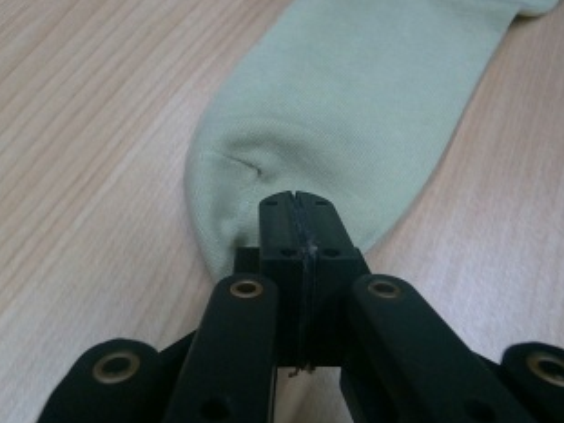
(1) The spot at (432, 78) is how far from the camera?
A. 143 mm
B. 231 mm
Solution: A
(2) So how far is the spot at (432, 78) from the spot at (454, 278)?
A. 38 mm
B. 73 mm
Solution: B
(3) The spot at (312, 213) is how far from the camera?
A. 43 mm
B. 20 mm
C. 200 mm
D. 93 mm
Solution: D
